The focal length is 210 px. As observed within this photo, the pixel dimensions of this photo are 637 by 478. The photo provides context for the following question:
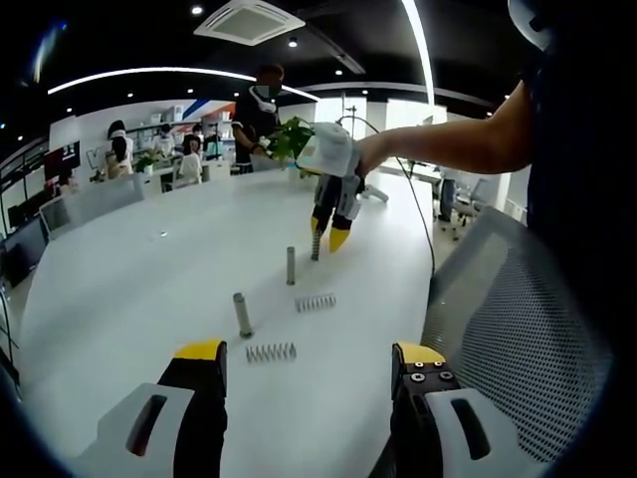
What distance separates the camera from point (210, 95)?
361.5cm

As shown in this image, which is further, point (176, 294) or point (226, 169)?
point (226, 169)

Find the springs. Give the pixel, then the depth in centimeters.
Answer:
[271,351], 20.2 centimeters

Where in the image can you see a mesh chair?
(518,330)

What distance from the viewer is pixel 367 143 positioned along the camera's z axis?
29.9 centimetres

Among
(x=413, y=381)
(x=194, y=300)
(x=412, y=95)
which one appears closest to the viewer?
(x=413, y=381)

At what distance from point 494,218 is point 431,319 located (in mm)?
187

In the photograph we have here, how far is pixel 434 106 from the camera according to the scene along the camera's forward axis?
361.2 centimetres

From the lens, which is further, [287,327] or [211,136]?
[211,136]

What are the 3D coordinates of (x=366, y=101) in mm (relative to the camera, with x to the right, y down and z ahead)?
(1325, -3713, 4358)

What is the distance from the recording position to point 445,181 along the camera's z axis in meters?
3.14

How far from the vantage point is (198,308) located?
0.803 feet

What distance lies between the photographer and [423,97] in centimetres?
363.8

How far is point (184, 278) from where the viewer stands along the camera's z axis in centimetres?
29.7

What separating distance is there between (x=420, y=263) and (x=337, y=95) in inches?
230.72

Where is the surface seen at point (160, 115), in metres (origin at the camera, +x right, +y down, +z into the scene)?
(-3.473, -2.948, 3.078)

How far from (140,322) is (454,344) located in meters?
0.40

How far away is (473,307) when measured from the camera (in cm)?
20.5

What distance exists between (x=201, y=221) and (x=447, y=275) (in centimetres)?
59.8
